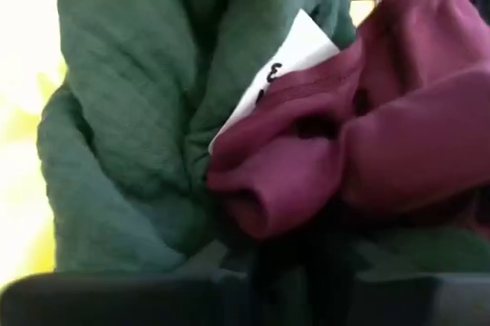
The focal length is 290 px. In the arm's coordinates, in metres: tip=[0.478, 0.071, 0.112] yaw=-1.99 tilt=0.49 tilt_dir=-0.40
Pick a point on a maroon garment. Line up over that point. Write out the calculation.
Maroon garment: pixel (396, 127)
Where the gripper would land: (281, 213)
Error right in the image ≈ 0.030 m
Error up in the image ≈ 0.024 m
Image right, in the arm's axes = (cos(yaw), sin(yaw)) = (cos(-1.99), sin(-1.99)) = (-0.407, -0.913)
Image up, in the arm's axes = (-sin(yaw), cos(yaw)) = (0.913, -0.407)
Move = error right * image right + error up * image up = 0.030 * (-0.407, -0.913) + 0.024 * (0.913, -0.407) = (0.010, -0.037) m
Goal = tip + move = (0.478, 0.071) + (0.010, -0.037) = (0.488, 0.034) m
Distance to move = sqrt(0.010^2 + (-0.037)^2) = 0.038 m
Already lined up (within 0.02 m)? 0.038 >= 0.02, so no
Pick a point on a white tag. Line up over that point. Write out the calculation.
White tag: pixel (307, 48)
Where the gripper would land: (281, 213)
Error right in the image ≈ 0.006 m
Error up in the image ≈ 0.052 m
Image right, in the arm's axes = (cos(yaw), sin(yaw)) = (cos(-1.99), sin(-1.99)) = (-0.407, -0.913)
Image up, in the arm's axes = (-sin(yaw), cos(yaw)) = (0.913, -0.407)
Move = error right * image right + error up * image up = 0.006 * (-0.407, -0.913) + 0.052 * (0.913, -0.407) = (0.045, -0.027) m
Goal = tip + move = (0.478, 0.071) + (0.045, -0.027) = (0.523, 0.044) m
Distance to move = sqrt(0.045^2 + (-0.027)^2) = 0.052 m
Already lined up (within 0.02 m)? 0.052 >= 0.02, so no
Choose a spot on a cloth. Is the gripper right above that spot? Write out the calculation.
Cloth: pixel (166, 57)
Where the gripper would land: (281, 213)
Error right in the image ≈ -0.039 m
Error up in the image ≈ 0.050 m
Image right, in the arm's axes = (cos(yaw), sin(yaw)) = (cos(-1.99), sin(-1.99)) = (-0.407, -0.913)
Image up, in the arm's axes = (-sin(yaw), cos(yaw)) = (0.913, -0.407)
Move = error right * image right + error up * image up = -0.039 * (-0.407, -0.913) + 0.050 * (0.913, -0.407) = (0.062, 0.015) m
Goal = tip + move = (0.478, 0.071) + (0.062, 0.015) = (0.540, 0.086) m
Distance to move = sqrt(0.062^2 + 0.015^2) = 0.064 m
Lined up (within 0.02 m)? 0.064 >= 0.02, so no
